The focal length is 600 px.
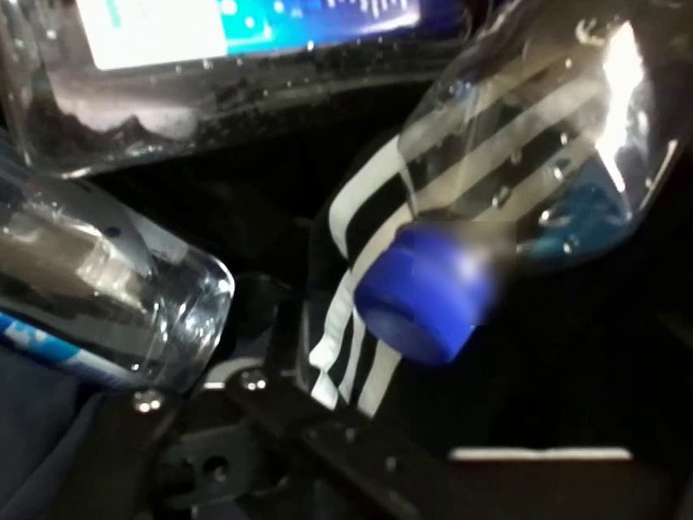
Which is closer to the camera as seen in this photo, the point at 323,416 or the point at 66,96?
the point at 323,416

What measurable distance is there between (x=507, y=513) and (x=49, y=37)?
131 millimetres

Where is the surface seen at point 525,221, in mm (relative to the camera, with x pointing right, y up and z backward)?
(45, 10, -148)

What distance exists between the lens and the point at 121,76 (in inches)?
5.45

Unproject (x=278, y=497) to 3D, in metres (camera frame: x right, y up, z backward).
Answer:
(-0.012, -0.043, -0.109)

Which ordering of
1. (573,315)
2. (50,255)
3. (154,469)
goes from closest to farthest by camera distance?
(154,469) → (573,315) → (50,255)

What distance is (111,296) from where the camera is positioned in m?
0.220

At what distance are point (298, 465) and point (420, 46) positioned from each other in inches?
5.28

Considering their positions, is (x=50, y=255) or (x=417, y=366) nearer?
(x=417, y=366)

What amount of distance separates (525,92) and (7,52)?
0.394 feet

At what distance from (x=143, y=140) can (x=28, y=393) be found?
0.330ft

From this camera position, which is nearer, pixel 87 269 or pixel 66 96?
pixel 66 96

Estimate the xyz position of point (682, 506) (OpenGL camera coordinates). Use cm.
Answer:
(4.3, -3.1, -7.4)

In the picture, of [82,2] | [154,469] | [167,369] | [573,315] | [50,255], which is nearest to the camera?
[154,469]

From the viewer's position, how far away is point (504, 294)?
173 mm

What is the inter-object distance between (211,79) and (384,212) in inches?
2.49

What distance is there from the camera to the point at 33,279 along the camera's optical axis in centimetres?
20.3

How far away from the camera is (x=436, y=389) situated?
174mm

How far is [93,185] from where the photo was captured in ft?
0.722

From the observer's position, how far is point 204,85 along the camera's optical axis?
0.152 meters

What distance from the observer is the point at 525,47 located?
0.499 feet

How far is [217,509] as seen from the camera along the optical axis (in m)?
0.204

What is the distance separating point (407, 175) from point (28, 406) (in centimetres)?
14.4
